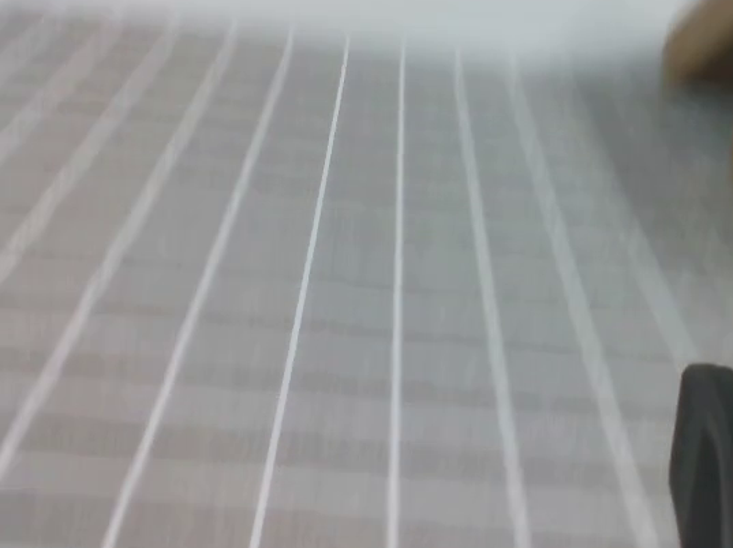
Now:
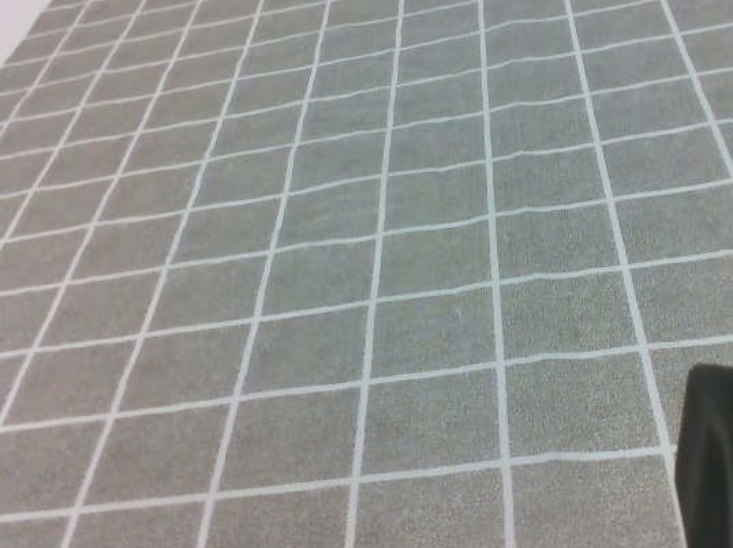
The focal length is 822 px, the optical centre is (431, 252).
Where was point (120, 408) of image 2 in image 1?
out of view
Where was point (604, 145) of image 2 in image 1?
[402, 354]
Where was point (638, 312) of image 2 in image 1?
[397, 527]
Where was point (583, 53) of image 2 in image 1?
[402, 264]
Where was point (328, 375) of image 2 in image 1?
[63, 533]
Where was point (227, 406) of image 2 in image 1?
out of view
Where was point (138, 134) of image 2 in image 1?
out of view
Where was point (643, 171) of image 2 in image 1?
[431, 387]
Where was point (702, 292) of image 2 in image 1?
[459, 518]
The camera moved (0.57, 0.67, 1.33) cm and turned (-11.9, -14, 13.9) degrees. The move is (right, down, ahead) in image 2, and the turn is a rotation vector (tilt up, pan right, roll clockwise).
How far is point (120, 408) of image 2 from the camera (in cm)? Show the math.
Same point in image 1: out of view, so can't triangulate
Estimated depth ≈ 31.6 cm
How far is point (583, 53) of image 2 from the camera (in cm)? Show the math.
Same point in image 1: (402, 264)
Lens distortion: small
Without the rotation = (402, 264) rotated by (11.9, 14, -13.9) degrees = (588, 72)
Shift in y = 72 − 53 = 19 px
Pixels from centre = 72 − 252 = -180 px
Depth = (focal length × move down − pixels from centre × move ahead) / shift = (822 × 0.67 − (-180) × 1.33) / 19 = (550.74 − (-239.4)) / 19 = 790.14 / 19 = 41.6 cm
